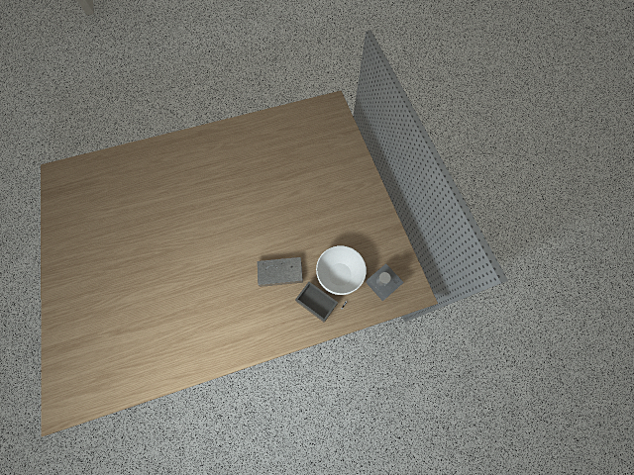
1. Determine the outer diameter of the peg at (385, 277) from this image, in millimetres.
32 mm
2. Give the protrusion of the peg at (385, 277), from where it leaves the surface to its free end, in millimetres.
46 mm
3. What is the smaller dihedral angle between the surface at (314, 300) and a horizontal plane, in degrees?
0°
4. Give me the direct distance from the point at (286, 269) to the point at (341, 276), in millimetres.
172 mm
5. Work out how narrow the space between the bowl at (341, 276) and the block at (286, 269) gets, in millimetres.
47 mm
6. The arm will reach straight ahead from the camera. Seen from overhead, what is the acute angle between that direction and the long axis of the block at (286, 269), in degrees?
85°
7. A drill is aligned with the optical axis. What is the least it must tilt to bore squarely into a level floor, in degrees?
21°
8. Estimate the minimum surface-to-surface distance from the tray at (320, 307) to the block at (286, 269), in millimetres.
18 mm
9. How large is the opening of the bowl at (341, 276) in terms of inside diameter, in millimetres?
143 mm
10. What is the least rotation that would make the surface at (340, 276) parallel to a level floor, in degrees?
0°
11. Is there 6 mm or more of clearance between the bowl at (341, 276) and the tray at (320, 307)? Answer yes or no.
Yes
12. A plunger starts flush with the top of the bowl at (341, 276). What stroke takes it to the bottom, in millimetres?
60 mm
